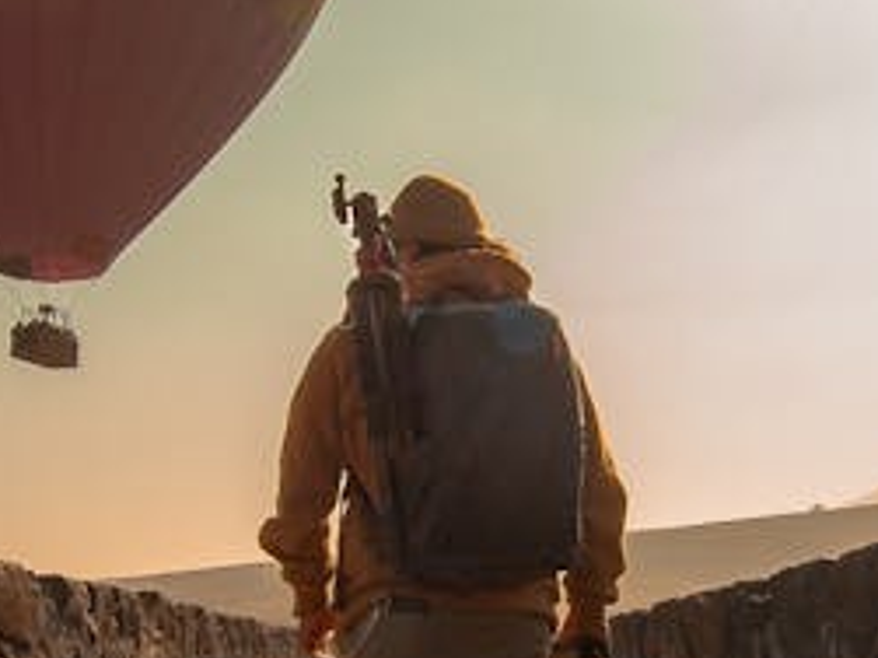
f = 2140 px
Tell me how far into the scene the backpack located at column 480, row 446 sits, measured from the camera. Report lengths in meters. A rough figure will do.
3.91 m
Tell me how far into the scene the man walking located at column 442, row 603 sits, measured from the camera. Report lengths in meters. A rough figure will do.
3.97 m
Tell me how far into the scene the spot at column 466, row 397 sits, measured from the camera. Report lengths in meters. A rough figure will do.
3.93 m
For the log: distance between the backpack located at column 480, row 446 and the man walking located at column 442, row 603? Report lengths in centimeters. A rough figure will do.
31 cm
